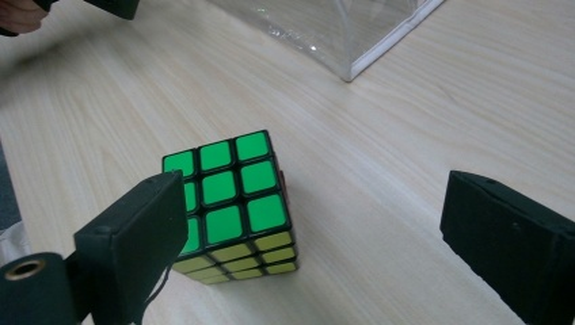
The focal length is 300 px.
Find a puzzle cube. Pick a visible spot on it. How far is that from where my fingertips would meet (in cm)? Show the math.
Where the fingertips would meet: at (310, 179), depth ≈ 11.2 cm
Puzzle cube: at (240, 244), depth ≈ 12.2 cm
Forward = object depth − fingertip depth = 12.2 − 11.2 = 1.0 cm
Right of the fingertips ≈ -2.8 cm
Down from the fingertips ≈ 2.8 cm
Distance = √(forward² + right² + down²) = √(1.0² + (-2.8)² + 2.8²) = 4.1 cm
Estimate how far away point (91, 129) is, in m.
0.25
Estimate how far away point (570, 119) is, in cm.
19.7
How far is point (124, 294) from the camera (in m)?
0.06
